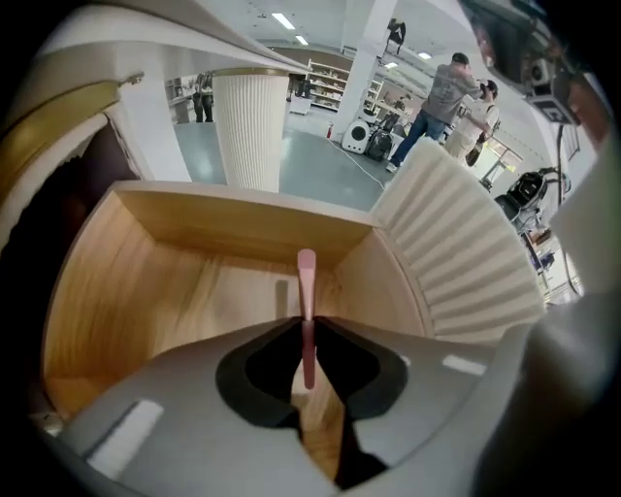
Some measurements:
**Question:** how far is it the white ribbed table pedestal at pixel (250, 127) to point (209, 144)
In m, please. Reply in plain English.
**Answer:** approx 1.53m

**Question:** The white ribbed table pedestal at pixel (250, 127) further away than point (309, 122)? True or false?
**Answer:** False.

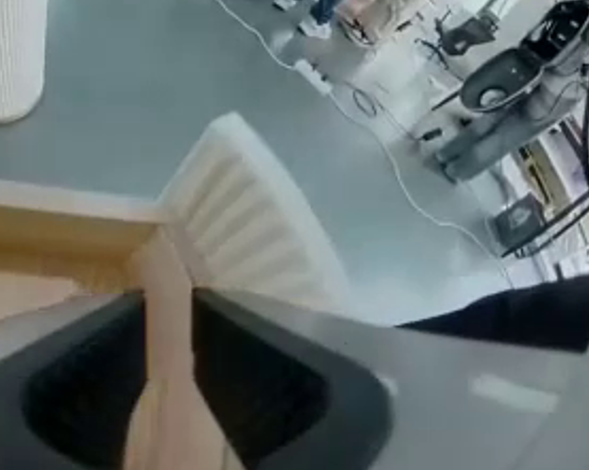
**Question:** how far is it point (343, 211) to point (32, 22)
In m, please. Reply in plain English.
**Answer:** approx 1.15m

**Question:** Point (69, 47) further away than point (32, 22)? True or false?
**Answer:** True.

